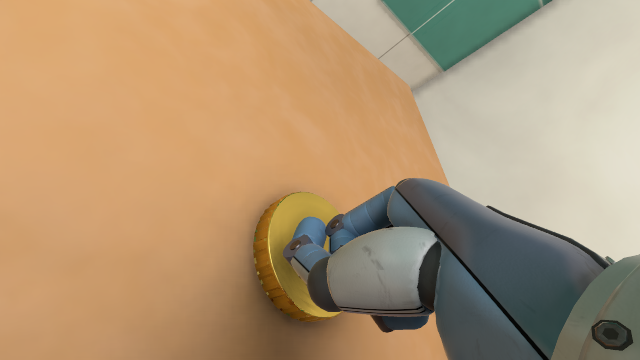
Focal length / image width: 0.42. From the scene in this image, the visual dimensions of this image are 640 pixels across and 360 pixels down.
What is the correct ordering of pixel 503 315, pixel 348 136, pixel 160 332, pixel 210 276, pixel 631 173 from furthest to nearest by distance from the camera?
pixel 631 173 → pixel 348 136 → pixel 210 276 → pixel 160 332 → pixel 503 315

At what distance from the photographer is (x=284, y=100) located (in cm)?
23.5

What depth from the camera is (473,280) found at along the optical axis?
0.060 m

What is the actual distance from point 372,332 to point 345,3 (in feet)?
2.471

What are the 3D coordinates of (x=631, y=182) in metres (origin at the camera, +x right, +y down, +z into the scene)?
(0.710, 0.006, 0.647)

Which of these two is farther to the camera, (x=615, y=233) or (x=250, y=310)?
(x=615, y=233)

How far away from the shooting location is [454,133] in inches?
37.17

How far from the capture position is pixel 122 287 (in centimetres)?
10.8

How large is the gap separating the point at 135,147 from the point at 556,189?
36.44 inches

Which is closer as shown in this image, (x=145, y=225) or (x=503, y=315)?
(x=503, y=315)

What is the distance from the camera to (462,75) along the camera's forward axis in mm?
959

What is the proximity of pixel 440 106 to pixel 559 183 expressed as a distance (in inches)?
16.59

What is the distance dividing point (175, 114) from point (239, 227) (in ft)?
0.234

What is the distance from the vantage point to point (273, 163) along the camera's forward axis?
19.5 centimetres

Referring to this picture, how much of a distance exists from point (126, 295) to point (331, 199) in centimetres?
14.6

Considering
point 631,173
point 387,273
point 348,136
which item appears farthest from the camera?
point 631,173

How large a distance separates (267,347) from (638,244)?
0.875 m

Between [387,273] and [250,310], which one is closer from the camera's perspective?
[387,273]

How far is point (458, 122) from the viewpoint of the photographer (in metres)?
0.941

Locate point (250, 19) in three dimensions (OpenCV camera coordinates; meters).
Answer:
(-0.061, -0.141, 0.250)

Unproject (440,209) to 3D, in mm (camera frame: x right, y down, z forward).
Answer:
(37, 9, 86)

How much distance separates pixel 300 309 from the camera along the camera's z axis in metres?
0.145

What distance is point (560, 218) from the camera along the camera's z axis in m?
0.721
